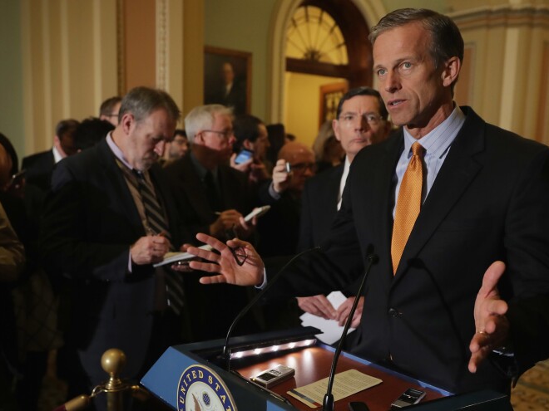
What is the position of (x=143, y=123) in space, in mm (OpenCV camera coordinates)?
(-541, -340, 2166)

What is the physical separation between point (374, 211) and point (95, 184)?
3.85 ft

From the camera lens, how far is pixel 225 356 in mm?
1110

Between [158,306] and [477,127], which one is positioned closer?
[477,127]

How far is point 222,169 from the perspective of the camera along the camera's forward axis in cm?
313

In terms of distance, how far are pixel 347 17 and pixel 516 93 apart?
2.96 m

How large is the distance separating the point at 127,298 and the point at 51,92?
3.68 meters

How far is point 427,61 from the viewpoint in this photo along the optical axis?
1298 mm

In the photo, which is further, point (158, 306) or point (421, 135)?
point (158, 306)

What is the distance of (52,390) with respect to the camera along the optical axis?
3.19m

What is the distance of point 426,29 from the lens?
4.25ft

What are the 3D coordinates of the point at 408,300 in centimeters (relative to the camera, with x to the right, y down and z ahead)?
(32, 23, 131)

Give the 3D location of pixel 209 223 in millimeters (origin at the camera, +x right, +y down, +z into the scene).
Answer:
(-347, 97, 2801)

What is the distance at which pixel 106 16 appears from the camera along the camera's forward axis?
15.0 feet

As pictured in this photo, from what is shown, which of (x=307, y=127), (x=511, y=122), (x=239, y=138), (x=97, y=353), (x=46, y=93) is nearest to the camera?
(x=97, y=353)

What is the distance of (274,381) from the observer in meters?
1.03

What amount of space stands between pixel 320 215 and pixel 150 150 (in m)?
0.78

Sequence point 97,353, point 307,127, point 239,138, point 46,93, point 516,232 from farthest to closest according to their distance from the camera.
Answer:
1. point 307,127
2. point 46,93
3. point 239,138
4. point 97,353
5. point 516,232

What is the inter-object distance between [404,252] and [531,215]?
0.94ft

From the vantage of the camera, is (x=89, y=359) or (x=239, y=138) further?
(x=239, y=138)

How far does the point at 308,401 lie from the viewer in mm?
956

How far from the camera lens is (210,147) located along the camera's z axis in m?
3.02

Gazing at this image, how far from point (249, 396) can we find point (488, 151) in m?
0.83
